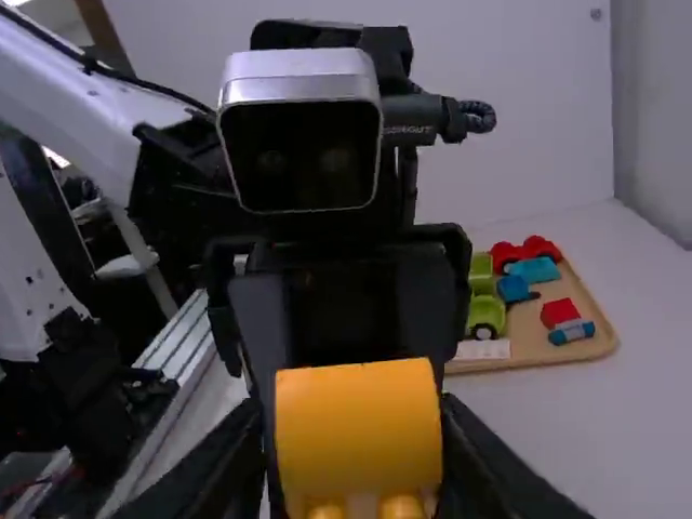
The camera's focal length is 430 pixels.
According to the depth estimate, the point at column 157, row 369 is 55.1 centimeters from the camera.
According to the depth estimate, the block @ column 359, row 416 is 7.9 centimeters from the camera.
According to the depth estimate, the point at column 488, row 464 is 6.2 centimeters from the camera.
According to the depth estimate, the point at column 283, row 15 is 66.9 centimeters from the camera.
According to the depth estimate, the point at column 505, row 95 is 70.0 centimeters from the camera.
